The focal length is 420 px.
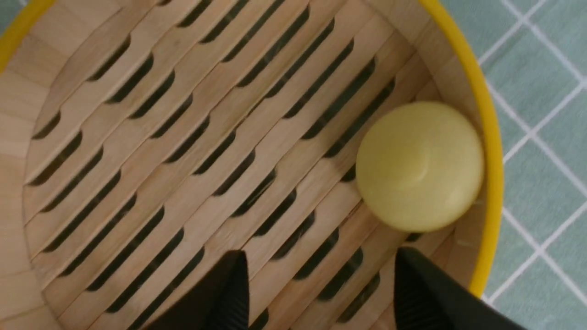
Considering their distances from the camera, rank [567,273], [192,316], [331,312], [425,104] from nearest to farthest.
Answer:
[192,316] → [425,104] → [331,312] → [567,273]

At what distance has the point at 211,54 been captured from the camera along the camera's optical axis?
0.702 feet

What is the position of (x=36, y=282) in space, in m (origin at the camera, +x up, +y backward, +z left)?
(-0.051, -0.195, 0.124)

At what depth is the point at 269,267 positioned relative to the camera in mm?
202

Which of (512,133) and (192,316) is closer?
(192,316)

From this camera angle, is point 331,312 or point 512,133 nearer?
point 331,312

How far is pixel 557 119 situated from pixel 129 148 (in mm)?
234

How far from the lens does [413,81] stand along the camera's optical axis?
20.6 cm

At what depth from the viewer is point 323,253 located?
0.204 meters

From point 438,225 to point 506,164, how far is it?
89 millimetres

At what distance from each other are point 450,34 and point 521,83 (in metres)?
0.092

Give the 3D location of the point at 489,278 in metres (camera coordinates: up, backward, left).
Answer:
(-0.058, -0.230, -0.103)

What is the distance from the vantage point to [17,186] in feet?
0.644

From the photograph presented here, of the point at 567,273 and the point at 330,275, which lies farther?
the point at 567,273

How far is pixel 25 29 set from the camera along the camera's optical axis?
0.178 metres

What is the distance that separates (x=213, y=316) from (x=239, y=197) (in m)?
0.125

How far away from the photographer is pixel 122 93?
213mm

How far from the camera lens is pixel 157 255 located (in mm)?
203

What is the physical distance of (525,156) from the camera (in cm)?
23.6

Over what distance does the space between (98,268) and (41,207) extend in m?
0.041

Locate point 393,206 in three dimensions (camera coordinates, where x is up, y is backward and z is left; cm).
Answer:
(-1.5, -17.8, -3.9)

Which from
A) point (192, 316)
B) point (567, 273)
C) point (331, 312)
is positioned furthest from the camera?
point (567, 273)

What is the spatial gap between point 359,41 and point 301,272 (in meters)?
0.119
